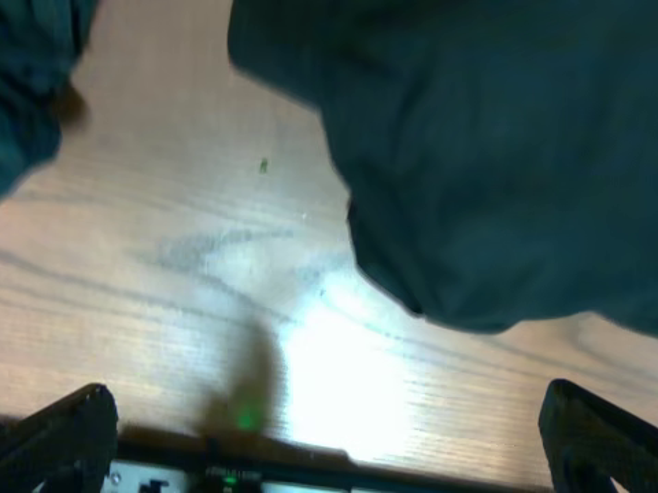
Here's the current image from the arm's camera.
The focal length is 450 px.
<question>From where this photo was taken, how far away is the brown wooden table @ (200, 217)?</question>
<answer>About 0.319 m</answer>
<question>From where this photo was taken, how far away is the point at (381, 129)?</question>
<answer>About 0.281 m</answer>
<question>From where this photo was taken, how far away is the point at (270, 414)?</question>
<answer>About 0.367 m</answer>
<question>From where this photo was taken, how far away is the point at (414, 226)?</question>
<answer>About 0.292 m</answer>
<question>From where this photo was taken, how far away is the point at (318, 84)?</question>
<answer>About 0.275 m</answer>
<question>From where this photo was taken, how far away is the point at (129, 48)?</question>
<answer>About 0.285 m</answer>
